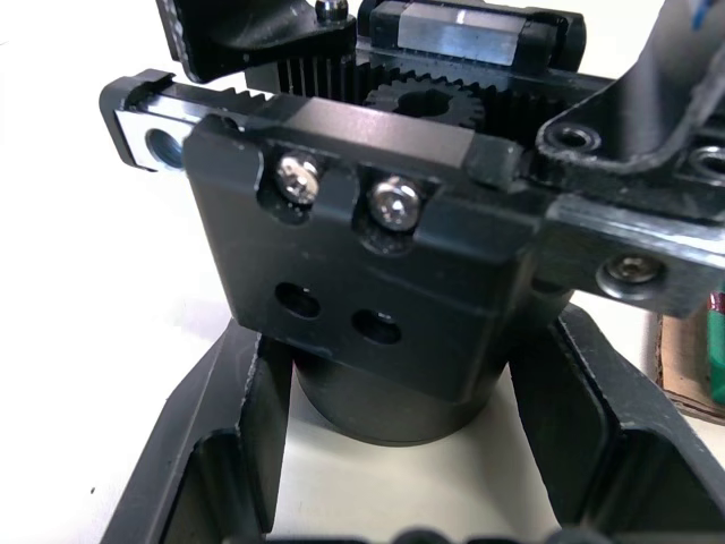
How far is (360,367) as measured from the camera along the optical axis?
0.188 feet

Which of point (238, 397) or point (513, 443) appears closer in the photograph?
point (238, 397)

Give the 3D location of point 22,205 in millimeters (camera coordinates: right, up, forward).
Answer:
(-99, 17, 129)

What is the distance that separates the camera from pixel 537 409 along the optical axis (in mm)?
72

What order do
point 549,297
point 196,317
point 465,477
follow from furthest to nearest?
point 196,317
point 465,477
point 549,297

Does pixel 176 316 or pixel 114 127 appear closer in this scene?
pixel 114 127

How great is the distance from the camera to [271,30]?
0.202 feet

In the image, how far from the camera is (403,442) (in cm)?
8.4

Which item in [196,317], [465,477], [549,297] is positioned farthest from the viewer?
[196,317]

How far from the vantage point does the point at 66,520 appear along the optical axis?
7.5cm

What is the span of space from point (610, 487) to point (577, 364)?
17 mm

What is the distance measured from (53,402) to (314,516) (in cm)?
5.8

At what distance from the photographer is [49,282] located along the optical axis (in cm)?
11.0

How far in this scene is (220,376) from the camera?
65 millimetres

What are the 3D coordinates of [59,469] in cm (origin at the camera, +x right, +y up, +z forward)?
(-5.6, -3.8, 8.1)

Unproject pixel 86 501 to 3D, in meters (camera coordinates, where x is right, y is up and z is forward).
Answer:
(-0.049, -0.042, 0.077)

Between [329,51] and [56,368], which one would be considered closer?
[329,51]

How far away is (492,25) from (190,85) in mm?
43

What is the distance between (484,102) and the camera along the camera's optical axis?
64 millimetres

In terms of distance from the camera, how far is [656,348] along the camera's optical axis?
10.3cm

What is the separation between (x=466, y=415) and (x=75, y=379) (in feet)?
0.263

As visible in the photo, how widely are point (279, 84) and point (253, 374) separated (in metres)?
0.044
